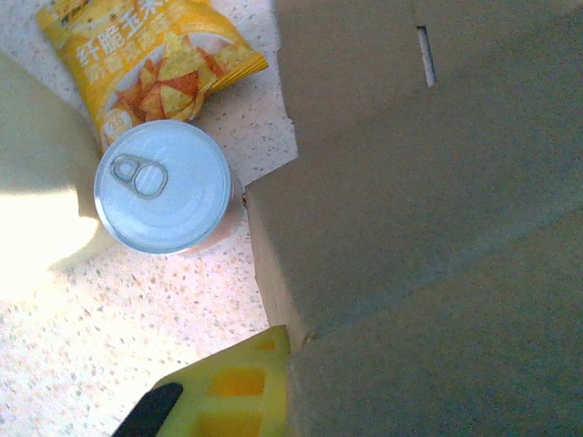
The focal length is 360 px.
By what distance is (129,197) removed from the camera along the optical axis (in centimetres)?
19.3

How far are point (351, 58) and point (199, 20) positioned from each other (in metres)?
0.11

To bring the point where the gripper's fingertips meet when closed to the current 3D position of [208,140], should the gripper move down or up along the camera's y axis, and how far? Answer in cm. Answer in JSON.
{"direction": "up", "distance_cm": 7.7}

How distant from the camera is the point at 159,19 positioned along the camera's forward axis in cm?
23.2

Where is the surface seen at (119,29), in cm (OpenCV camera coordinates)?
(-11.8, -12.9, 24.0)

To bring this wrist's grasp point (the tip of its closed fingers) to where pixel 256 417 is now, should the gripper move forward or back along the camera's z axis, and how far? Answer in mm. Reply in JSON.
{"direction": "back", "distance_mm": 36}

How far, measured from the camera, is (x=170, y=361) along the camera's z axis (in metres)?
0.24

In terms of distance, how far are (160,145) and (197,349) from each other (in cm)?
13.7

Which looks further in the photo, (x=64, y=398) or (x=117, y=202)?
(x=64, y=398)

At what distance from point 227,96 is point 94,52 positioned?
94 millimetres

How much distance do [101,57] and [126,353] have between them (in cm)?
20.4

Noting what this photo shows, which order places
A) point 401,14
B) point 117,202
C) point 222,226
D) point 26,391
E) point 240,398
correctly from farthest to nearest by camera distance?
point 401,14 → point 26,391 → point 222,226 → point 117,202 → point 240,398

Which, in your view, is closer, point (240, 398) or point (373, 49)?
point (240, 398)

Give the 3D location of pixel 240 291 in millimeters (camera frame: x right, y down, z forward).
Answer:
(-36, 51, 246)

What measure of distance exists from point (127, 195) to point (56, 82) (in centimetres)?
14.8

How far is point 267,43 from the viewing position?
0.892 ft

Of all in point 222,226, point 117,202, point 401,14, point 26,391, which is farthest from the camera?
point 401,14

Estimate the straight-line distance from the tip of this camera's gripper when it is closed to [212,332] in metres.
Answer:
0.17

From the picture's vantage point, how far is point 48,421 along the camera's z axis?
9.24 inches

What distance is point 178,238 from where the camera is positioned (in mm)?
190

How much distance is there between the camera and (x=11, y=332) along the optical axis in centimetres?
24.3

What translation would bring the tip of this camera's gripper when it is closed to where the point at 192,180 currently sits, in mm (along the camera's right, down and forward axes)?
(-55, -55, 101)

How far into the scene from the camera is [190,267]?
0.25 m

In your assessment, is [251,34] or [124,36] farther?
[251,34]

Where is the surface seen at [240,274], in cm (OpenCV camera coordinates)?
(-3.6, 3.9, 24.7)

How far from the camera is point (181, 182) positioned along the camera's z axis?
7.65 inches

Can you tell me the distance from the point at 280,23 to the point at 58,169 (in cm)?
19.1
